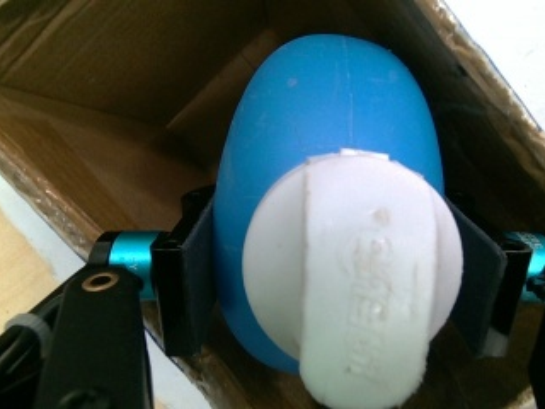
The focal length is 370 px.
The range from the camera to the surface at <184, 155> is 227mm.
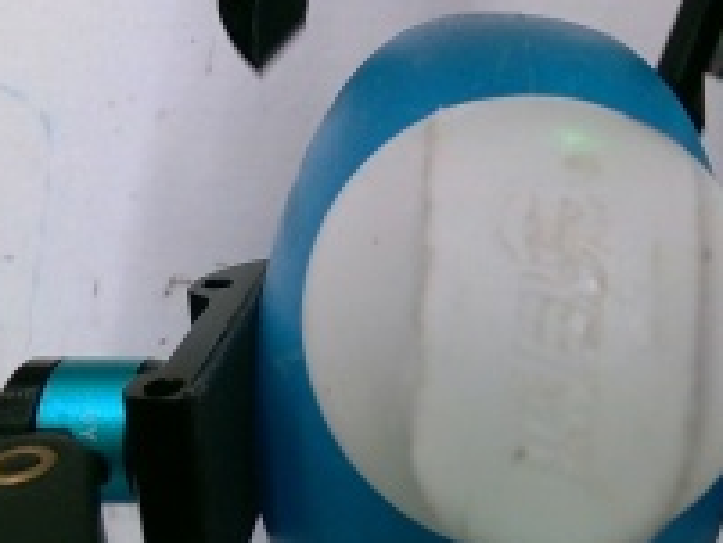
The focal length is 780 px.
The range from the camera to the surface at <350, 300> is 68mm.
